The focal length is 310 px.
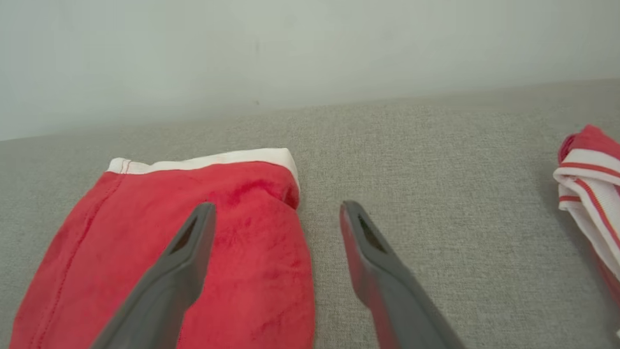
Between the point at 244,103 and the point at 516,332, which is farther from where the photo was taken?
the point at 244,103

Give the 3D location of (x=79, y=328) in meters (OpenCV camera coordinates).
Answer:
(-0.121, 0.080, 0.146)

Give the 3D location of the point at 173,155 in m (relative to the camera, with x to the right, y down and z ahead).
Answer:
(-0.140, -0.019, 0.310)

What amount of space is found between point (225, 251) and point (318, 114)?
0.197 meters

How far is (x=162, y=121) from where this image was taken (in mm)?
567

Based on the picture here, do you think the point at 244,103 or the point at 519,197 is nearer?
the point at 519,197

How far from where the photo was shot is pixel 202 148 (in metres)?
0.314

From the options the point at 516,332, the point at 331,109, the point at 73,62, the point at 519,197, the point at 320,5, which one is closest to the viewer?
the point at 516,332

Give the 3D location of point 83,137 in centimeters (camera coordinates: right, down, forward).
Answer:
(-28.5, -4.7, 37.4)

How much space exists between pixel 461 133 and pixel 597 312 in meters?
0.154

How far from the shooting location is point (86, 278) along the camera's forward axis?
0.162 meters

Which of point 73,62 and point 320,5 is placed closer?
point 320,5

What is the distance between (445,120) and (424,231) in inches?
4.88

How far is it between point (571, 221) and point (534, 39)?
33.3 cm

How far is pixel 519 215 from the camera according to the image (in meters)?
0.209

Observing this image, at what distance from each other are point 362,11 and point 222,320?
1.337ft

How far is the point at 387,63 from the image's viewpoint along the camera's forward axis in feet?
1.541

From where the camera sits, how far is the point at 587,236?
0.634 ft

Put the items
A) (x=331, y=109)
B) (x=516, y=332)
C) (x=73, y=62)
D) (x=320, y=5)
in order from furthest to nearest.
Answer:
(x=73, y=62), (x=320, y=5), (x=331, y=109), (x=516, y=332)

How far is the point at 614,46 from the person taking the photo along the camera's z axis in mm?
430

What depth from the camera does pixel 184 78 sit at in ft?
1.654

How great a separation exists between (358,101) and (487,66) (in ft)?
0.594

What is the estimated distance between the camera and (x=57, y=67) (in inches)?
19.75
